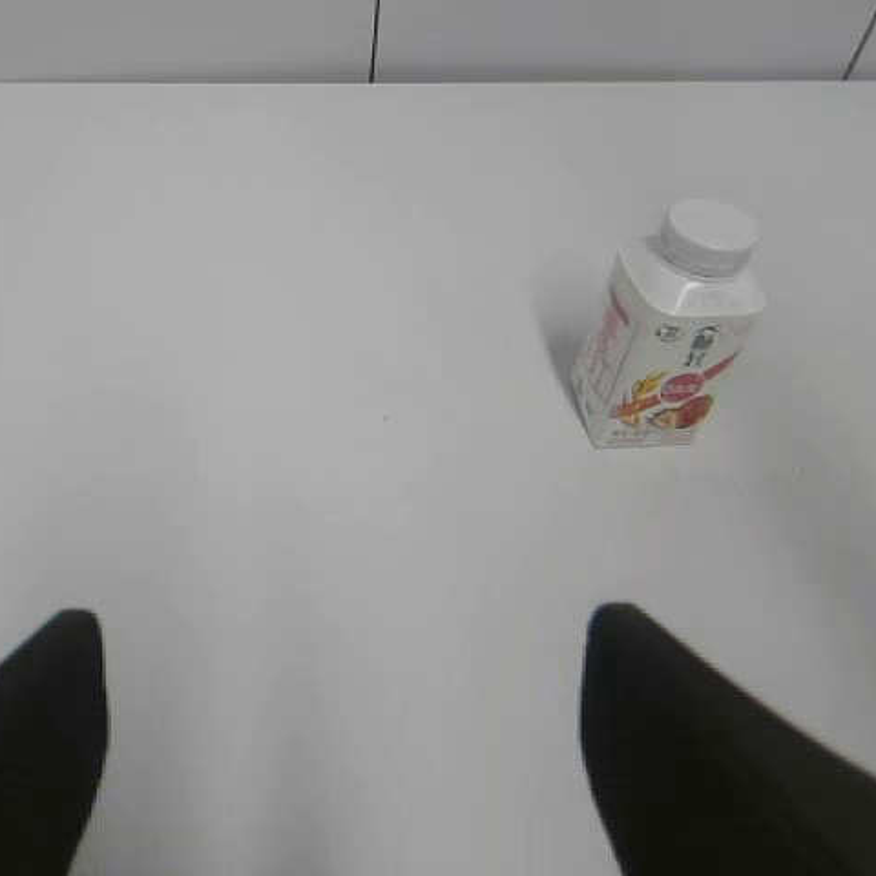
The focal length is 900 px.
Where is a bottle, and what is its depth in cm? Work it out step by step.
Position in the image: (661, 354)
Edge pixels: (626, 447), (720, 204)
Span in pixels = sqrt((720 - 626)^2 + (447 - 204)^2) = 261 px
Physical span: about 12.5 cm
Depth = focal length * physical span / span in pixels = 900 * 12.5 / 261 = 43.1 cm
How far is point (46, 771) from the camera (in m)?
0.098
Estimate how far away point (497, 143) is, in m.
0.644
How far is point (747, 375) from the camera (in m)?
0.495
